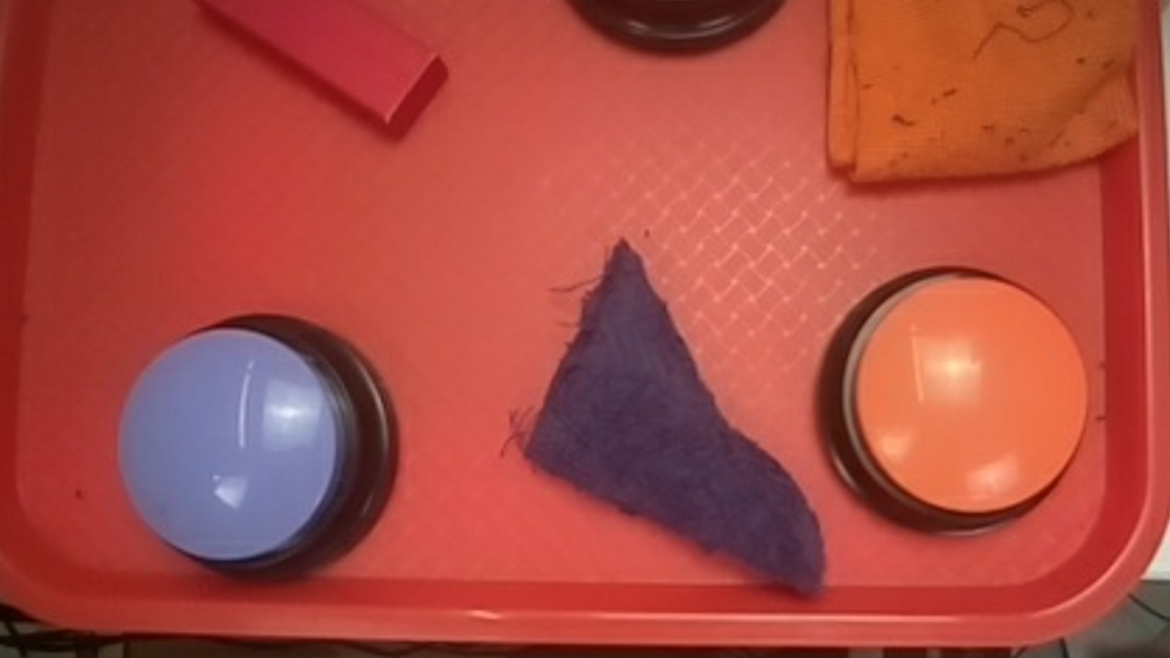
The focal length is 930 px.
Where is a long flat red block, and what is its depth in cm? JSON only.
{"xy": [317, 29], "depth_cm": 29.0}
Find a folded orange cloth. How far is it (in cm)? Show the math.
Location: (972, 9)
Opposite edges: (828, 16), (1133, 1)
Apparent size = √((1133 - 828)² + (16 - 1)²) = 305 px
Actual size ≈ 9.7 cm
Depth = focal length × actual size / apparent size = 930 × 9.7 / 305 = 29.6 cm
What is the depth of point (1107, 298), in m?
0.30
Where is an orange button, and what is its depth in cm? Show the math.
Location: (964, 399)
Opposite edges: (960, 273), (960, 527)
Apparent size = 527 - 273 = 254 px
Actual size ≈ 7.5 cm
Depth = focal length × actual size / apparent size = 930 × 7.5 / 254 = 27.5 cm
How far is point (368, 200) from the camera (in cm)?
30.0
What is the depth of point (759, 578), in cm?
29.5
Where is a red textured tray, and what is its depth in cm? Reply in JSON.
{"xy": [438, 256], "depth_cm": 29.9}
